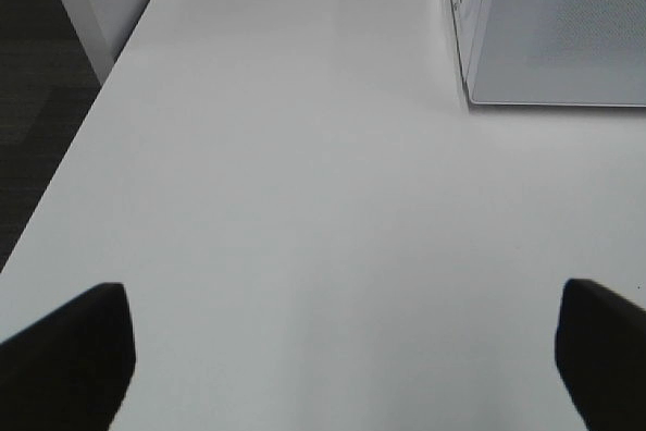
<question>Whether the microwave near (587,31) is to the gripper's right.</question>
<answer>Yes</answer>
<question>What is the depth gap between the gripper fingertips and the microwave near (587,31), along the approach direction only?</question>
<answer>About 353 millimetres</answer>
